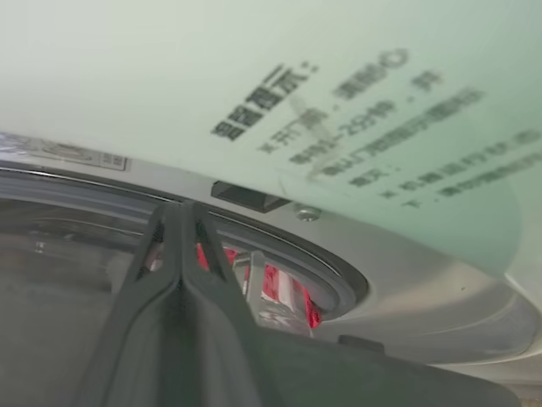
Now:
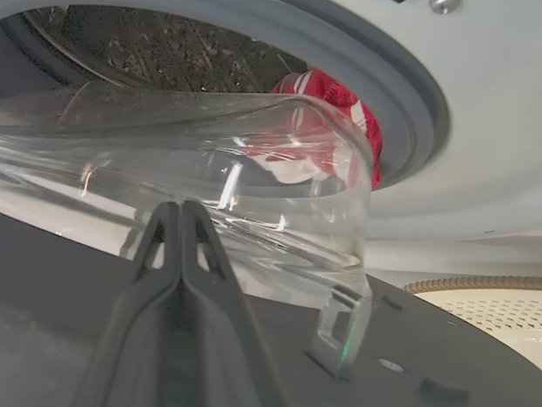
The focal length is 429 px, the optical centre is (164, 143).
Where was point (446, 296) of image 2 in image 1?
out of view
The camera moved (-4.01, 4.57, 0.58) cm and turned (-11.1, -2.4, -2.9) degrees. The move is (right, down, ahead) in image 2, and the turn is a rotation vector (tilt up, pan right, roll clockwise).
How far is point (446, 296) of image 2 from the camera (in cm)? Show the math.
Same point in image 1: out of view, so can't triangulate
Depth by eye ≈ 40.2 cm
